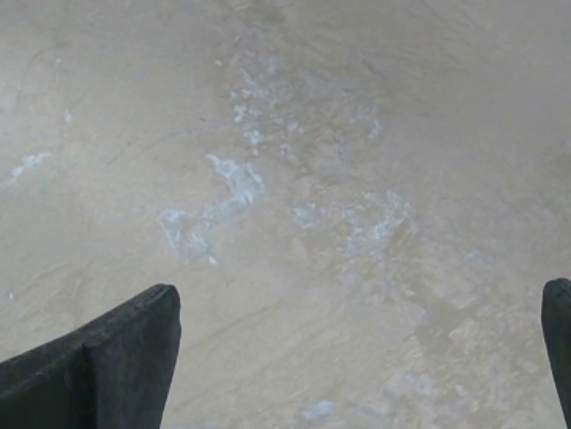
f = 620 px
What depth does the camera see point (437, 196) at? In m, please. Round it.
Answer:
0.33 metres
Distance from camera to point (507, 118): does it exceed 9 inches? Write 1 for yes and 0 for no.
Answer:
1
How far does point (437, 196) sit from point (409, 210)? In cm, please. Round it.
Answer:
2 centimetres
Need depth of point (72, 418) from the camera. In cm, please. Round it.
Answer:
10 centimetres
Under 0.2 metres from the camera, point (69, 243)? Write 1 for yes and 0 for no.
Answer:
0
